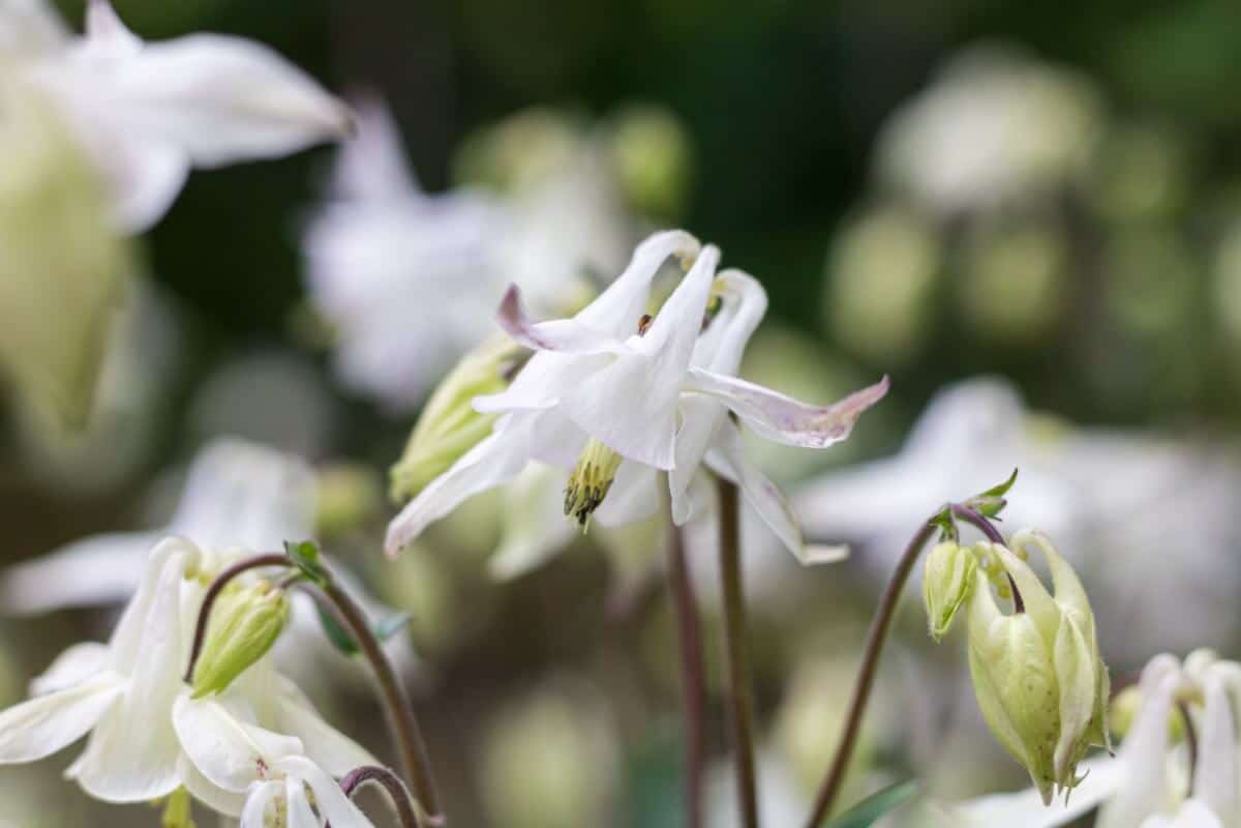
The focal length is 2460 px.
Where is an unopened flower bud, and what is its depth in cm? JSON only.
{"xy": [1038, 670], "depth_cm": 24.5}
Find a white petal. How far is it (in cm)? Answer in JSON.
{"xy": [148, 690], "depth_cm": 25.6}
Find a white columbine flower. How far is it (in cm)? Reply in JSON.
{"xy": [637, 403], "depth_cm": 25.0}
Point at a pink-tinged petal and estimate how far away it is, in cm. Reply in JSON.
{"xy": [787, 410], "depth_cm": 24.7}
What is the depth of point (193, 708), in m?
0.252
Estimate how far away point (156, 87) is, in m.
0.301
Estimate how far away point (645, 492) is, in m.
0.280
